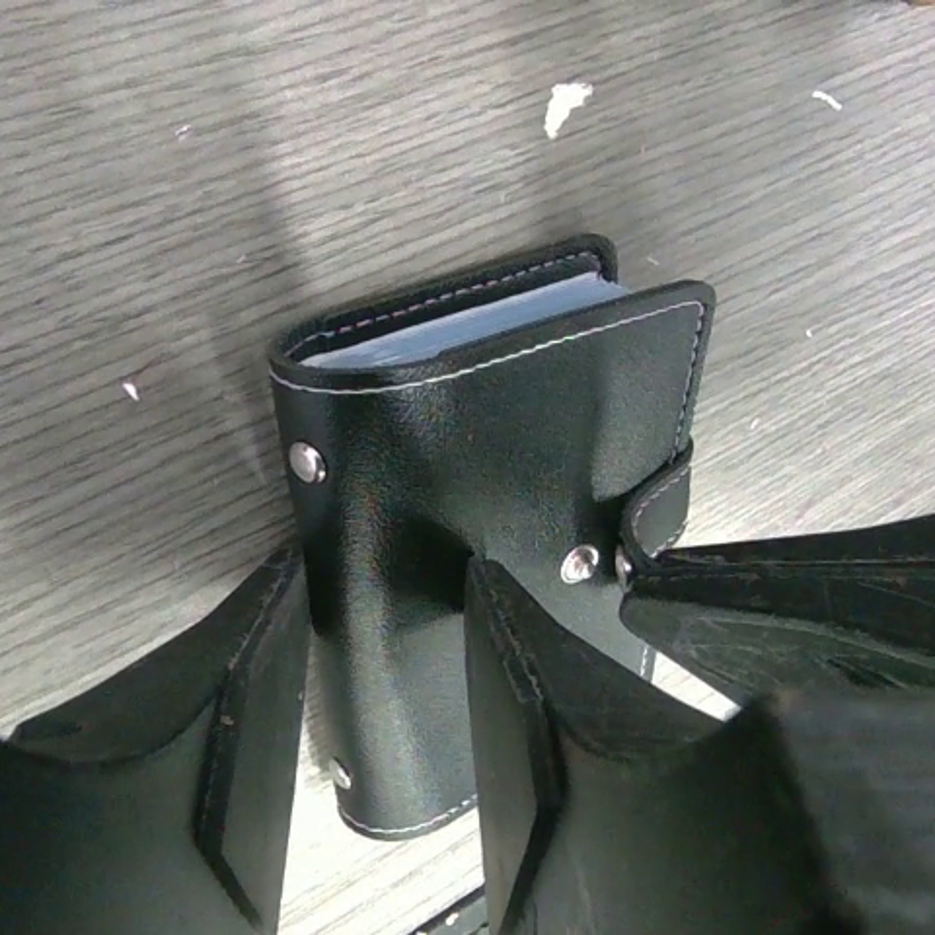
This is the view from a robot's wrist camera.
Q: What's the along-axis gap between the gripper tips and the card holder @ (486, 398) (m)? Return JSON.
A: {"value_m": 0.010}
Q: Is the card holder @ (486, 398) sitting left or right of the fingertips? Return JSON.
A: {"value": "right"}
